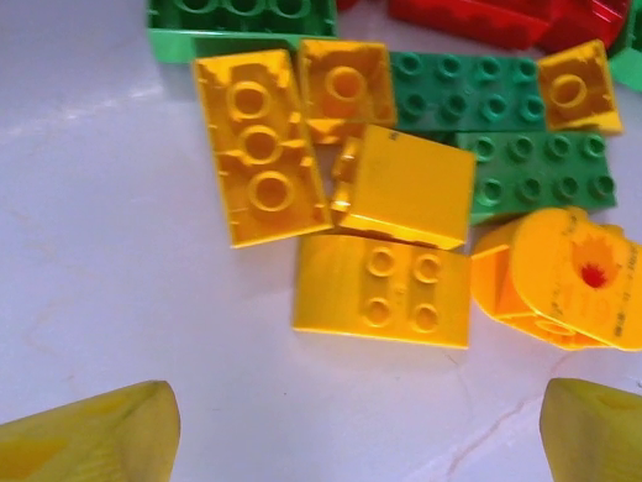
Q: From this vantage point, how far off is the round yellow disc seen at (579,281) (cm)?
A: The round yellow disc seen at (579,281) lies at roughly 15.7 cm from the camera.
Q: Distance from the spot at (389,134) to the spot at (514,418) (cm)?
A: Taking depth into account, the spot at (514,418) and the spot at (389,134) are 11.3 cm apart.
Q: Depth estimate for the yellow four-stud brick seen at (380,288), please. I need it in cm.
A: The yellow four-stud brick seen at (380,288) lies at roughly 15.7 cm from the camera.
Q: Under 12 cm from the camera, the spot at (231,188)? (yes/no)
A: No.
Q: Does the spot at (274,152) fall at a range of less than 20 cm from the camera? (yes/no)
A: Yes.
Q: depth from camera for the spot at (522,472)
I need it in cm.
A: Along the camera's viewing axis, the spot at (522,472) is 17.2 cm out.
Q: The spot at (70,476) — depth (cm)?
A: The z-distance from the camera to the spot at (70,476) is 6.5 cm.
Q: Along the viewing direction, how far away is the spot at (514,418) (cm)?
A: The image puts the spot at (514,418) at a depth of 17.6 cm.
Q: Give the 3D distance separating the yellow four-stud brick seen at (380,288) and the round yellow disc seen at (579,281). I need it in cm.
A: The distance separating the yellow four-stud brick seen at (380,288) and the round yellow disc seen at (579,281) is roughly 6.7 cm.
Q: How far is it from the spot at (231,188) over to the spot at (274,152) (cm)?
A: The distance of the spot at (231,188) from the spot at (274,152) is about 1.8 cm.
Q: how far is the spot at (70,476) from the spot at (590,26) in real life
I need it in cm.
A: The distance from the spot at (590,26) to the spot at (70,476) is 23.3 cm.
